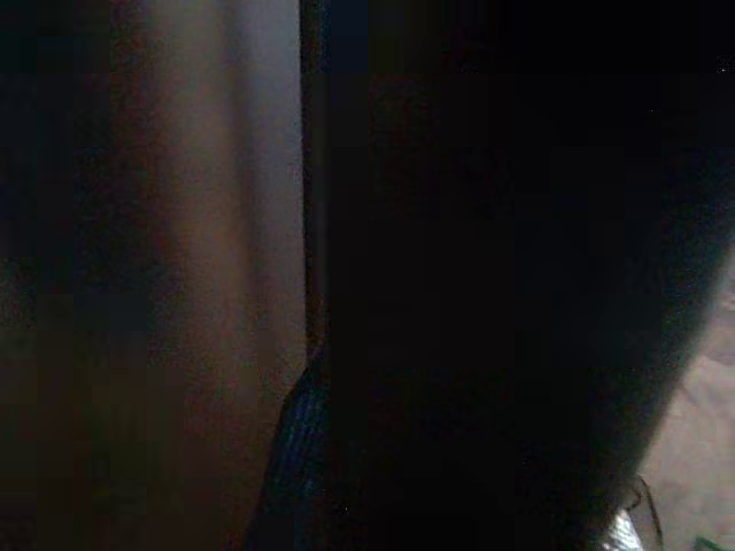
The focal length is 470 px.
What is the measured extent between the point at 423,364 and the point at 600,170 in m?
0.031

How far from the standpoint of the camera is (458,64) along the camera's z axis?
0.050 m

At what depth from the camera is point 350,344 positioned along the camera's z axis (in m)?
0.059

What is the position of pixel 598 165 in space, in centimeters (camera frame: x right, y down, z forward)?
(2.6, -1.2, 5.3)

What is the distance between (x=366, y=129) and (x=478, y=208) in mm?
16

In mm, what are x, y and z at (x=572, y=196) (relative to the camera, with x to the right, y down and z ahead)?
(24, -9, 54)

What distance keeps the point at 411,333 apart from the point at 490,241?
1.5 centimetres

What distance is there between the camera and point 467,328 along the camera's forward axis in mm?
59

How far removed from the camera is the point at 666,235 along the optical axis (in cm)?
5.5

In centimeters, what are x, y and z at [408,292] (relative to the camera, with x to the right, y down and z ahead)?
(0.5, 0.3, 5.7)

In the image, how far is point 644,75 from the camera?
51 mm

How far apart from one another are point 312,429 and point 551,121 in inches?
1.92

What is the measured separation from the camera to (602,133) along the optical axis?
0.052 metres

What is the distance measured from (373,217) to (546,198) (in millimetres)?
20

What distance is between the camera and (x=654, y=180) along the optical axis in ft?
0.174

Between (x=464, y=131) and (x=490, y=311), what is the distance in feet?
0.073

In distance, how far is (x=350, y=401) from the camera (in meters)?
0.061

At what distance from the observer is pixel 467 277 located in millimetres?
57
